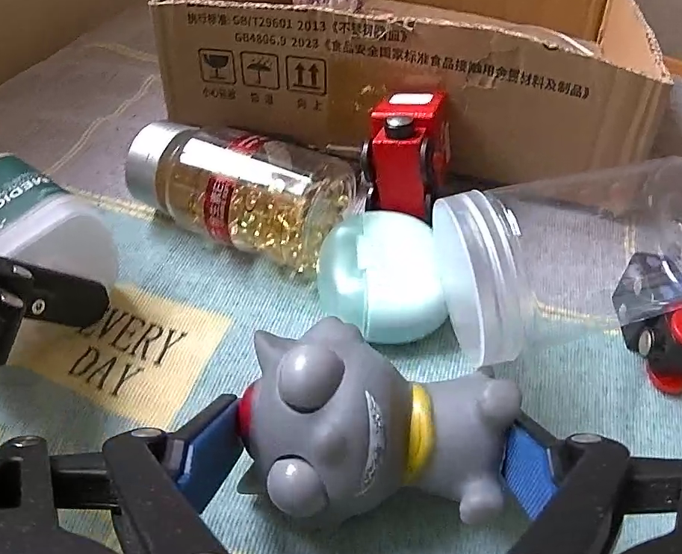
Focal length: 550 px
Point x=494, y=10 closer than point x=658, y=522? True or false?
false

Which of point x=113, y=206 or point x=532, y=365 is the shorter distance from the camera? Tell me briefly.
Point x=532, y=365 is in front.

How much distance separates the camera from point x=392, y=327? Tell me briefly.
It's about 7.3 inches away.

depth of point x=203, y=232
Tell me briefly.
Maybe 8.8 inches.

